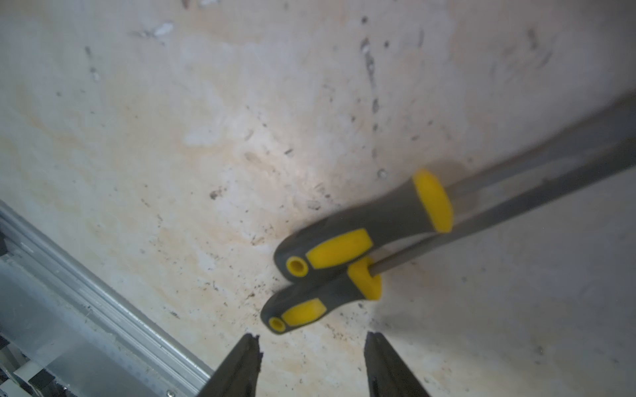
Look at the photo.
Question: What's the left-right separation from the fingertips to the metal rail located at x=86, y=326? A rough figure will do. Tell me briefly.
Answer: Looks like 24 centimetres left.

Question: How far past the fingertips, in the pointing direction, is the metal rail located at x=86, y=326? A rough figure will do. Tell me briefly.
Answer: 9 centimetres from the fingertips.

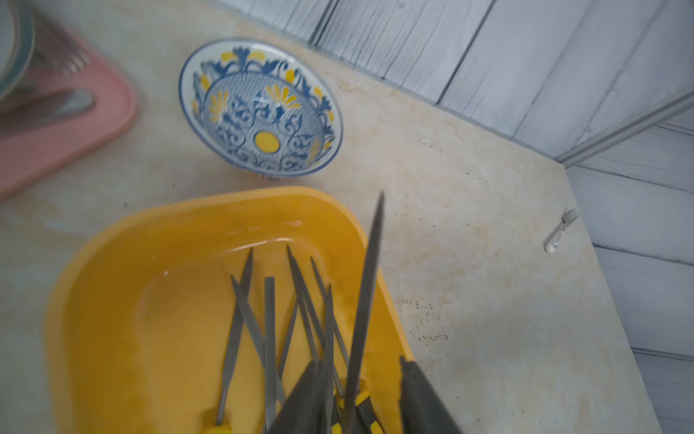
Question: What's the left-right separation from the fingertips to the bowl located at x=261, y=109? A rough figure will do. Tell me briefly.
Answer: Looks like 9 centimetres left.

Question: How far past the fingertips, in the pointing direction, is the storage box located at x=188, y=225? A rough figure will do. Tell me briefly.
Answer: 7 centimetres from the fingertips.

